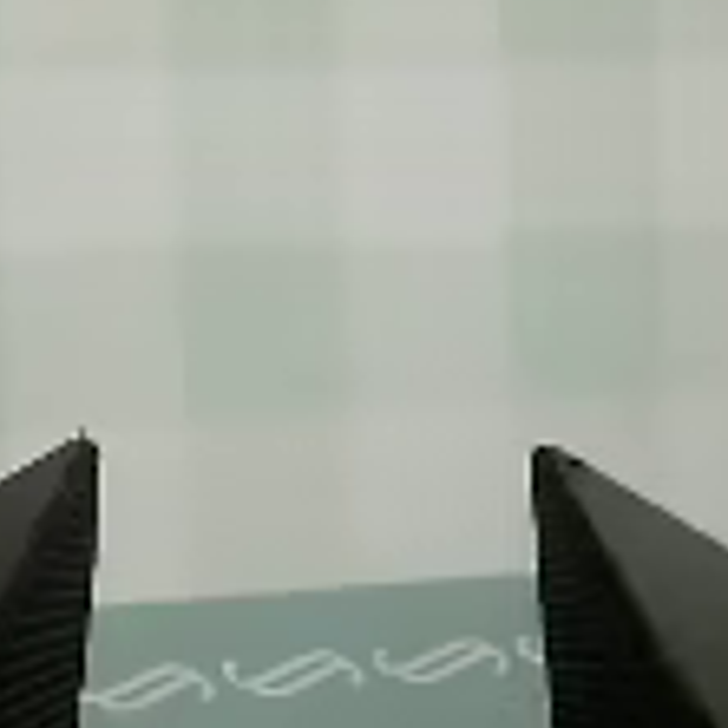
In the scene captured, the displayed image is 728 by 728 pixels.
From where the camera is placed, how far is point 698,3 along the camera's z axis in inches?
14.58

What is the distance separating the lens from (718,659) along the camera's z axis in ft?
0.277

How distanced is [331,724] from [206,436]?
7.2 cm

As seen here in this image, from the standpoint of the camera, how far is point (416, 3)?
35.8 cm

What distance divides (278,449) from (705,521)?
0.104 m

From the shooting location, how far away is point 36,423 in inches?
13.65

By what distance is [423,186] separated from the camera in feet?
1.183

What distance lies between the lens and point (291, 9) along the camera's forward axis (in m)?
0.352

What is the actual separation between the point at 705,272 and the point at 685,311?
0.42 inches

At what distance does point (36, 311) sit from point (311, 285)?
62 millimetres

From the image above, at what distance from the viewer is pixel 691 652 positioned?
0.279ft

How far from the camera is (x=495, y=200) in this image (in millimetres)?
364

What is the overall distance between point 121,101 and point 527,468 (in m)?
0.126

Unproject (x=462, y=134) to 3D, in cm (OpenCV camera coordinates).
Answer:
(2.3, -5.3, 36.2)

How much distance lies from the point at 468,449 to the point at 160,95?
0.107 m

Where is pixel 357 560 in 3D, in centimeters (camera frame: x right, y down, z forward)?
(-0.2, 4.5, 36.3)

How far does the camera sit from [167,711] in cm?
35.6

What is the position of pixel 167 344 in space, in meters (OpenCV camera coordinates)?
(-0.044, -0.004, 0.351)
